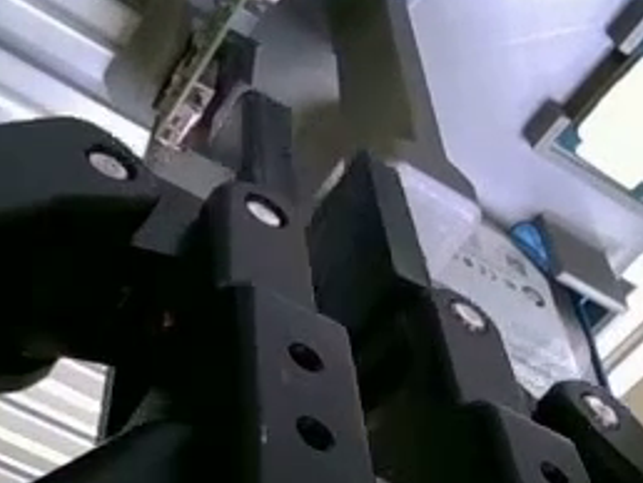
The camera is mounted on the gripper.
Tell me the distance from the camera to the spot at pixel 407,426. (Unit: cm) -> 11.1 centimetres
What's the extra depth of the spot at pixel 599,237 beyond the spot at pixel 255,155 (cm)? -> 26.2 centimetres
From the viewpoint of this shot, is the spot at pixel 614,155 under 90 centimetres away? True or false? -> True
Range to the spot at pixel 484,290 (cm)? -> 33.7 centimetres
